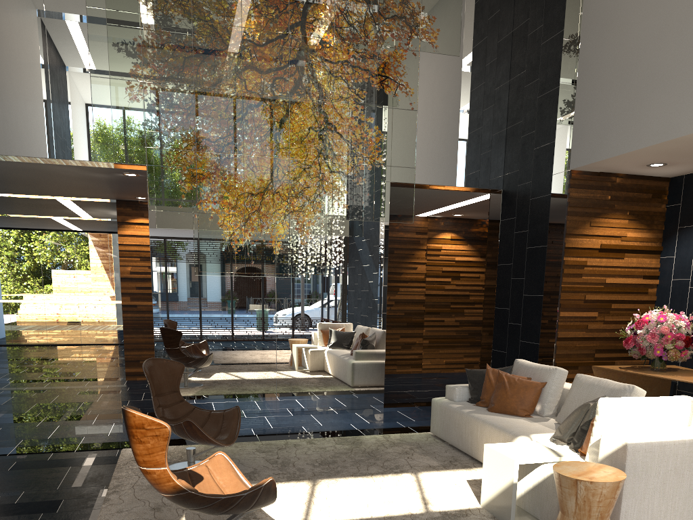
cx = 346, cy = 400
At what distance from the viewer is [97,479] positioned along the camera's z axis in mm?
4649

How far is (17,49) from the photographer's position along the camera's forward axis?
582 cm

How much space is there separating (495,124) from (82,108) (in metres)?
4.80

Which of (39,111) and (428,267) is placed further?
(428,267)

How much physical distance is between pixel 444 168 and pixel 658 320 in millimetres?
3154

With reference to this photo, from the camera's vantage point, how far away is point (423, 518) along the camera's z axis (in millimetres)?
3938

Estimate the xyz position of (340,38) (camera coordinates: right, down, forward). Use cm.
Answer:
(-6, -356, 576)

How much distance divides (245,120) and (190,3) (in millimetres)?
1073

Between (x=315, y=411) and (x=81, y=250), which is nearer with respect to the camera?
(x=315, y=411)

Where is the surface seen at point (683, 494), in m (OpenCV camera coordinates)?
(2.06, 0.58, 3.57)

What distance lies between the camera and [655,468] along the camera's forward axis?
348cm

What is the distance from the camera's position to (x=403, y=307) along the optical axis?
413 inches

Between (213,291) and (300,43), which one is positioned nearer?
(300,43)

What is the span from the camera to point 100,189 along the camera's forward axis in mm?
7985

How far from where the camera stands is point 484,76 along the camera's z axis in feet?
23.5

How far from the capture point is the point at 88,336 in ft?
48.9

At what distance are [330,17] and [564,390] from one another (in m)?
4.23

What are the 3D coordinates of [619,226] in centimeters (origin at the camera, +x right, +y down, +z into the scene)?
(303, -193, 647)

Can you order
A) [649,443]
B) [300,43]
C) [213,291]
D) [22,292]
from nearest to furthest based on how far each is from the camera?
[649,443] < [300,43] < [213,291] < [22,292]

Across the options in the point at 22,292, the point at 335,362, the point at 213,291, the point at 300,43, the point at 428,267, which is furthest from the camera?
the point at 22,292

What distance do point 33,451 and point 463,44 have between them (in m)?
6.60

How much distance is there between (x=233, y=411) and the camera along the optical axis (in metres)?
4.94

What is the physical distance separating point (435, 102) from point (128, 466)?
18.0 feet
